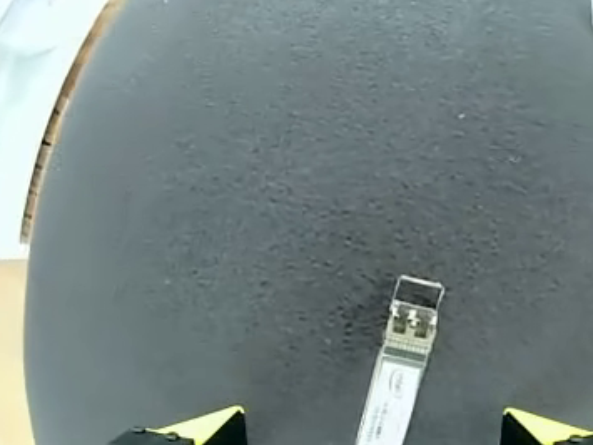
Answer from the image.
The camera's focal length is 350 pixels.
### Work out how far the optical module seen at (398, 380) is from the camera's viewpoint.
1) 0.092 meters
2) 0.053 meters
1

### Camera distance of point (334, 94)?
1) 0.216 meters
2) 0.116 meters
2

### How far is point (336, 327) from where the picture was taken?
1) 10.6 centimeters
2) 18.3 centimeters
1

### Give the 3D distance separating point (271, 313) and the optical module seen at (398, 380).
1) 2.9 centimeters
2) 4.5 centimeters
2

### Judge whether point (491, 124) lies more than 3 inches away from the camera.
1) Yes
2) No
1

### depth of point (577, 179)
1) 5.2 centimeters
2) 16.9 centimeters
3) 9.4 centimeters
3

